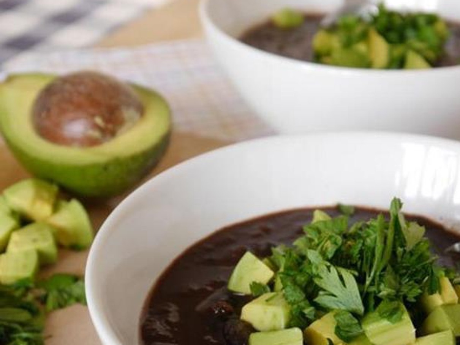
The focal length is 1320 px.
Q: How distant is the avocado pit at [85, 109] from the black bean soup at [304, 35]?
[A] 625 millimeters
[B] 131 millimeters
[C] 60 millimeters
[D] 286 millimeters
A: [B] 131 millimeters
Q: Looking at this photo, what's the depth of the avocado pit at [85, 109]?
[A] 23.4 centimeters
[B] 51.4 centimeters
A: [B] 51.4 centimeters
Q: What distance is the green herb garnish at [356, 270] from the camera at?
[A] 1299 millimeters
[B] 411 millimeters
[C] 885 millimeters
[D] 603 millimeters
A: [B] 411 millimeters
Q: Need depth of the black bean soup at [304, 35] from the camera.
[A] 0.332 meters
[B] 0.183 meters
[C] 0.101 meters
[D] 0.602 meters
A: [D] 0.602 meters
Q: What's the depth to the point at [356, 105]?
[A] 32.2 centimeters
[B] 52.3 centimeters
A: [B] 52.3 centimeters
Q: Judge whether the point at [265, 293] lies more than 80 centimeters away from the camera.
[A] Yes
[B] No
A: [B] No
